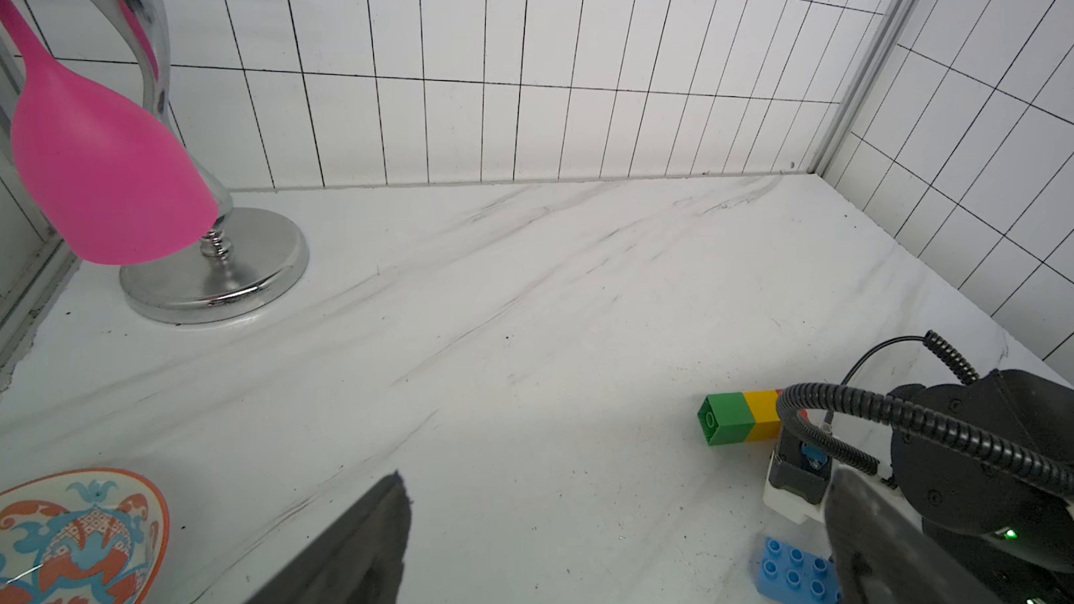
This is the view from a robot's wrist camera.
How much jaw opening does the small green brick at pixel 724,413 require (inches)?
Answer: Somewhere near 1.9 inches.
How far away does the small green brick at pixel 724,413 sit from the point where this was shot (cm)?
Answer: Depth: 40.7 centimeters.
